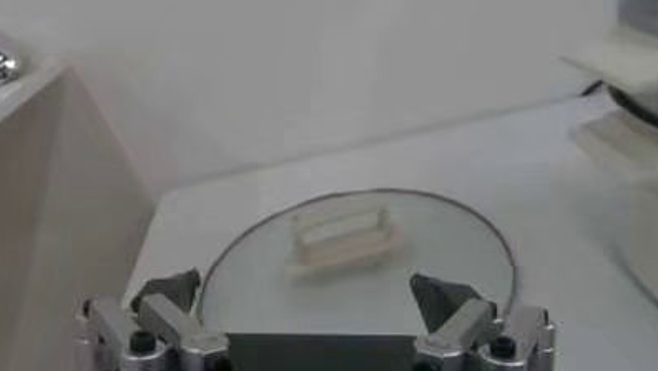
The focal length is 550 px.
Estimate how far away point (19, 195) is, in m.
0.753
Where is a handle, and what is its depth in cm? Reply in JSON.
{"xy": [652, 67], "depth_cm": 28.3}
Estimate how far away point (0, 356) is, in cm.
86.5
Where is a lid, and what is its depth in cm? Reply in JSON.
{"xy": [311, 275], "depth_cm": 50.2}
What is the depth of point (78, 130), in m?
0.718
